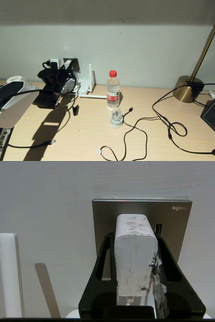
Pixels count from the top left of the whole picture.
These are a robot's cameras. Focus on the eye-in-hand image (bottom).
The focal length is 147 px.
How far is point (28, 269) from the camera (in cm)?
18.2
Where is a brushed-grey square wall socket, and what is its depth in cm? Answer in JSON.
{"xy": [173, 225], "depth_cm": 14.3}
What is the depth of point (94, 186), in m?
0.135
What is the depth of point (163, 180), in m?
0.132
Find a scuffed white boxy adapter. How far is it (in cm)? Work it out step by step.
Location: (134, 255)
Edge pixels: (115, 259), (153, 259)
Size in pixels = 153 − 115 = 38 px
True size ≈ 2.7 cm
Distance = focal length × true size / size in pixels = 147 × 2.7 / 38 = 10.4 cm
